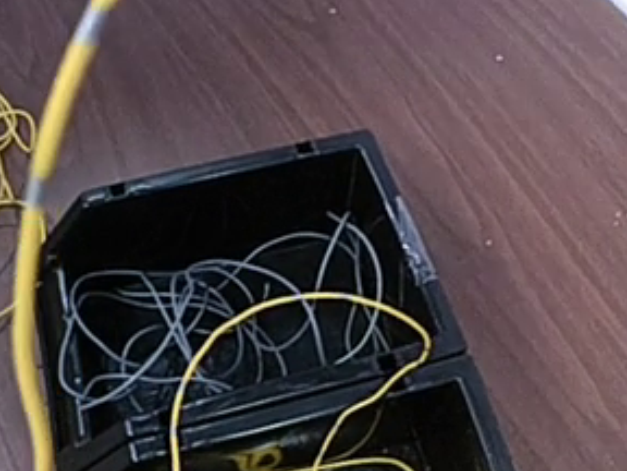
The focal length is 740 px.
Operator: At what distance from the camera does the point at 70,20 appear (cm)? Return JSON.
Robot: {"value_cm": 50.2}
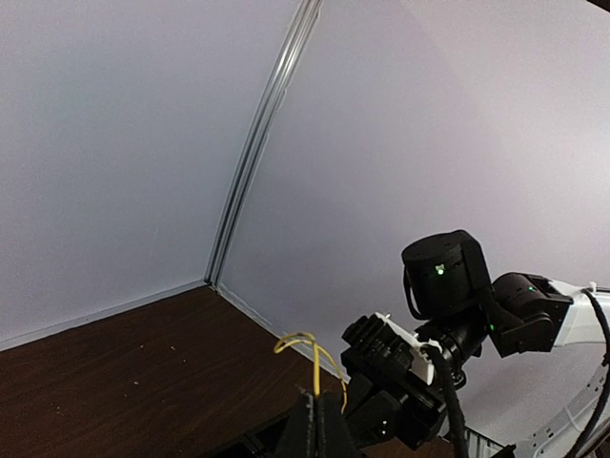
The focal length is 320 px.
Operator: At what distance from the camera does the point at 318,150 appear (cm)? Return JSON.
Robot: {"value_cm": 65.8}
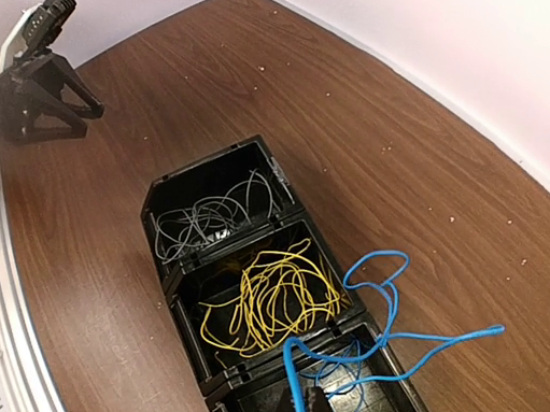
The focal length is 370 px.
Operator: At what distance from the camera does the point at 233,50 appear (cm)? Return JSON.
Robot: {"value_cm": 66.8}
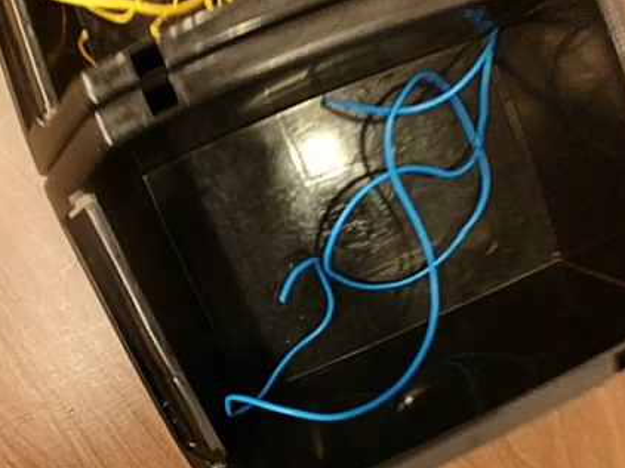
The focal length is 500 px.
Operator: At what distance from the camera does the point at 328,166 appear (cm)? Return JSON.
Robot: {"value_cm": 18.6}
